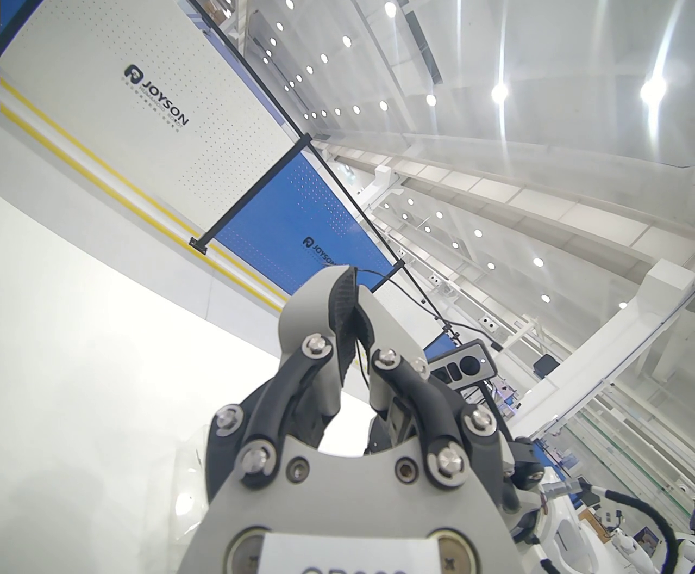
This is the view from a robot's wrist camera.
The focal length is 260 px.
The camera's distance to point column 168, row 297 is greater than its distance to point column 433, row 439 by 1.32 m.
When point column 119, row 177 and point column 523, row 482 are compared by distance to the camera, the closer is point column 523, row 482.
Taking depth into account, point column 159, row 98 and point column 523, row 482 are 2.16 m apart.
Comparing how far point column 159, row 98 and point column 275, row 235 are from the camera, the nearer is point column 159, row 98.
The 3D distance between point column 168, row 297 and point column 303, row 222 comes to 1.15 m.
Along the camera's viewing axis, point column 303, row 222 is 2.17 m out.
